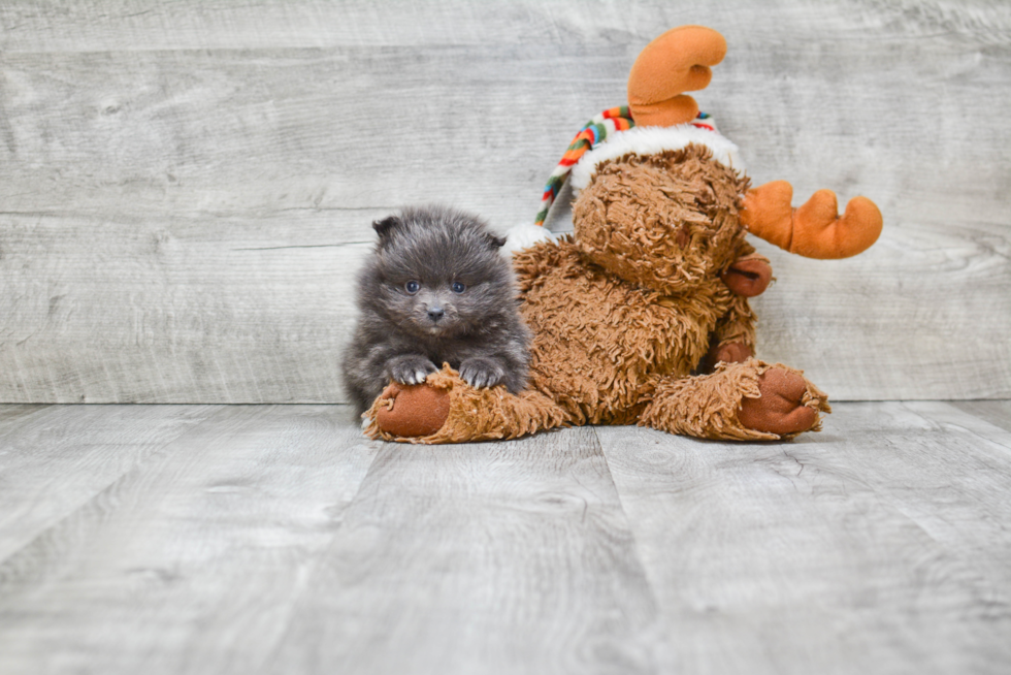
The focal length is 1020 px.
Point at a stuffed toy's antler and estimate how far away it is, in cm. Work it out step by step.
Location: (811, 222)
Edges: (743, 211), (880, 233)
Size in pixels = √((880 - 743)² + (233 - 211)²) = 139 px
Real size ≈ 9.9 cm
Distance from the camera = focal length · real size / size in pixels = 1020 · 9.9 / 139 = 72.6 cm
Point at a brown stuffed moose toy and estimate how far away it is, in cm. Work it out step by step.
Location: (650, 282)
Edges: (485, 439), (741, 162)
Size in pixels = √((741 - 485)² + (439 - 162)²) = 377 px
Real size ≈ 27.4 cm
Distance from the camera = focal length · real size / size in pixels = 1020 · 27.4 / 377 = 74.1 cm
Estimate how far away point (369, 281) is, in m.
0.727
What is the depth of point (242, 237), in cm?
86.4
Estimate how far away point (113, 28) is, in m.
0.849
